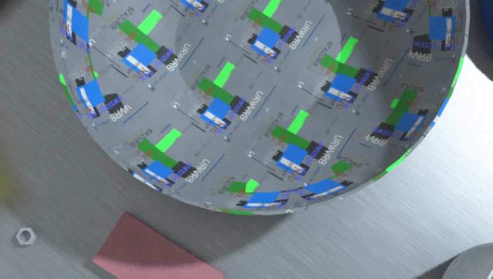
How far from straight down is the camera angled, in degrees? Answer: 9 deg
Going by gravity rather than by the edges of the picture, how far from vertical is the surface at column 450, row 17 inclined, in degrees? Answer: 23 deg
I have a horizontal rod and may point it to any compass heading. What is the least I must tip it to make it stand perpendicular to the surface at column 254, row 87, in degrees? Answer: 90 deg
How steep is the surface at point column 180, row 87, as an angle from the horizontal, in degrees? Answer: 33 deg
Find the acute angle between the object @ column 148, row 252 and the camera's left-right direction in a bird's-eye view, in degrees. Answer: 32 deg
